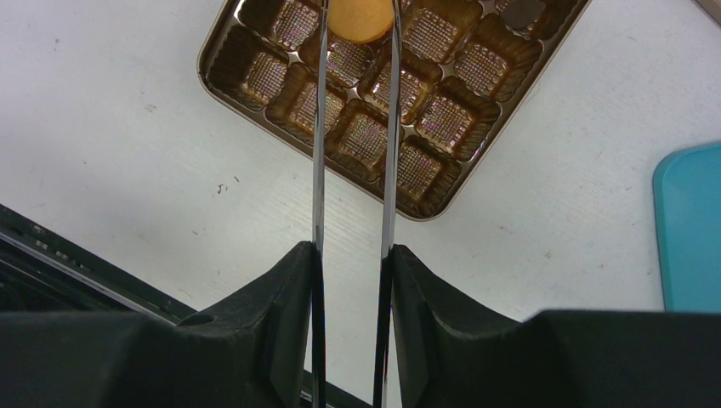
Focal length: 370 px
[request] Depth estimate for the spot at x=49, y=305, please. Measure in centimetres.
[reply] That's 31.9 centimetres.
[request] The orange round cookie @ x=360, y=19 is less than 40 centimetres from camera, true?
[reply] Yes.
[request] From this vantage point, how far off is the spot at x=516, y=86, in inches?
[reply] I'd estimate 9.1 inches.
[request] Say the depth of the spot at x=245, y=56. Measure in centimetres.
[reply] About 25.7 centimetres from the camera.
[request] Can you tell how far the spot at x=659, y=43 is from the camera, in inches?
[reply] Looks like 10.2 inches.
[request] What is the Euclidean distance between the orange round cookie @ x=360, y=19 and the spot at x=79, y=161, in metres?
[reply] 0.273 metres or so.
